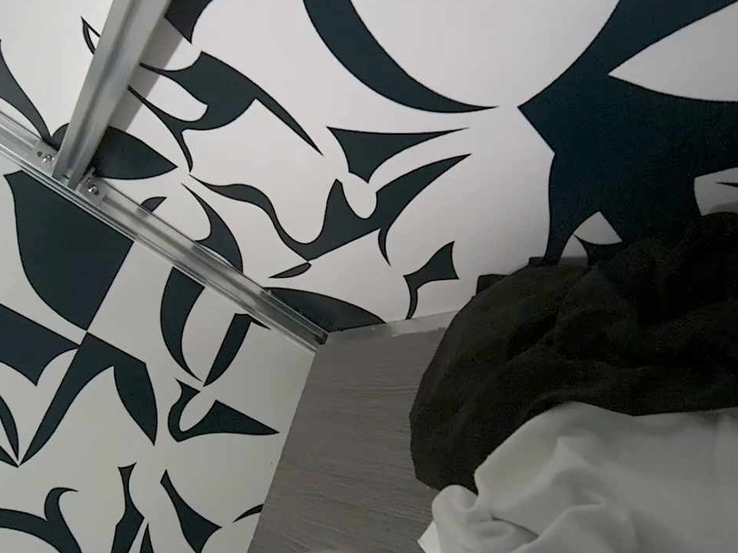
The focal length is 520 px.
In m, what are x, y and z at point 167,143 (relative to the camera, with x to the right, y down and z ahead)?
(-0.212, -0.128, 0.527)

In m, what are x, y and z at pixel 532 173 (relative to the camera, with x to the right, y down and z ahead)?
(0.120, -0.072, 0.414)

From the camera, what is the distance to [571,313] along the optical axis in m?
0.37

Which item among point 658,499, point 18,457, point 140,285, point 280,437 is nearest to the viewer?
point 658,499

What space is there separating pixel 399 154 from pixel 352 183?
0.07 meters

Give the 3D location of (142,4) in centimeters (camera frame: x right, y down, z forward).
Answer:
(-15.2, -16.8, 33.9)

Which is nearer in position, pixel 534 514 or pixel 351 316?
pixel 534 514

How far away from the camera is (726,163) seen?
35.5 centimetres

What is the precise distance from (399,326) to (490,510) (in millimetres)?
397

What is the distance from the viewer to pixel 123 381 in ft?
2.09

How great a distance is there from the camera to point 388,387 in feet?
1.96

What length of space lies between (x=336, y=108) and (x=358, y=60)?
5.1 cm

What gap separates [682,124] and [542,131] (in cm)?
8.0

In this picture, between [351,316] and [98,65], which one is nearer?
[98,65]

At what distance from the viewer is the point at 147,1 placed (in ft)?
1.10

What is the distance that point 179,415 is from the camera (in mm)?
677

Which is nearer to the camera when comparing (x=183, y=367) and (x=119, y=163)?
(x=119, y=163)

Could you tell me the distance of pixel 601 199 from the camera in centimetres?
41.4

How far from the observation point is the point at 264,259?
679mm

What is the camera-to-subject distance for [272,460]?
75.3cm

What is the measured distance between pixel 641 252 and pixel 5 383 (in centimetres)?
64.1

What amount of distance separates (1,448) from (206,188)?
14.21 inches

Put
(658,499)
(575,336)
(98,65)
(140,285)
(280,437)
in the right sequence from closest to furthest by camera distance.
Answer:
(658,499)
(575,336)
(98,65)
(140,285)
(280,437)
